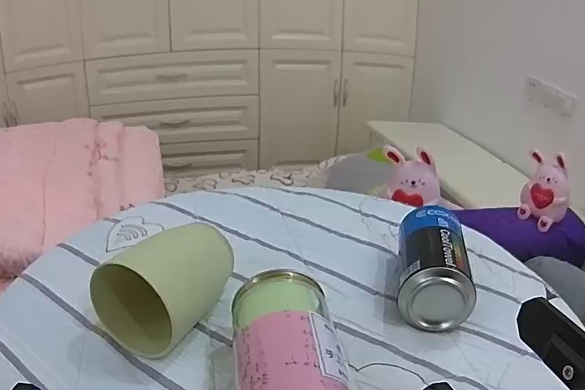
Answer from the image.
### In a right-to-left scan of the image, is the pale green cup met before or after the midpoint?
after

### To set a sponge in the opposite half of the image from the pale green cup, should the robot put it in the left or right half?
right

